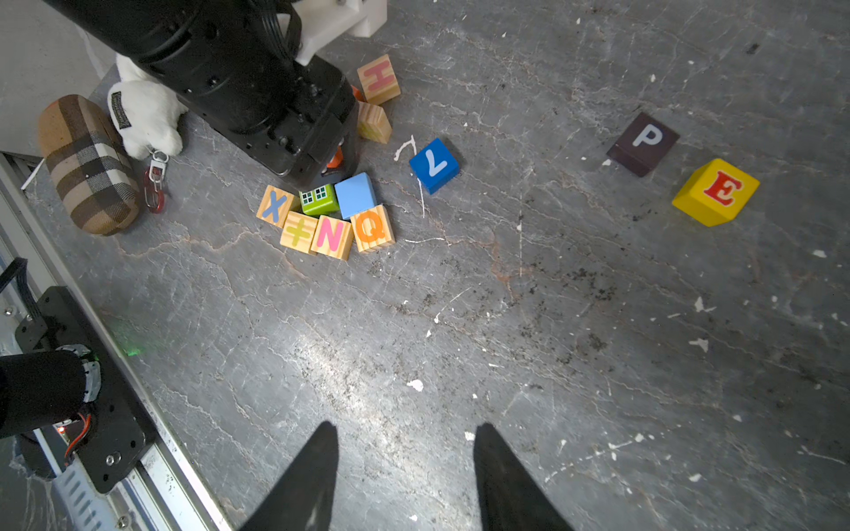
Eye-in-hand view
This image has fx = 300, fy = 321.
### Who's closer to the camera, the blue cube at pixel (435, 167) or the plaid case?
The blue cube

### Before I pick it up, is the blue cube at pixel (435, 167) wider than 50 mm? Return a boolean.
False

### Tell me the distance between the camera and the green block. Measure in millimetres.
Approx. 250 mm

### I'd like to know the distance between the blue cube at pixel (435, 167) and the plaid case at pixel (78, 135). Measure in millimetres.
Approx. 362 mm

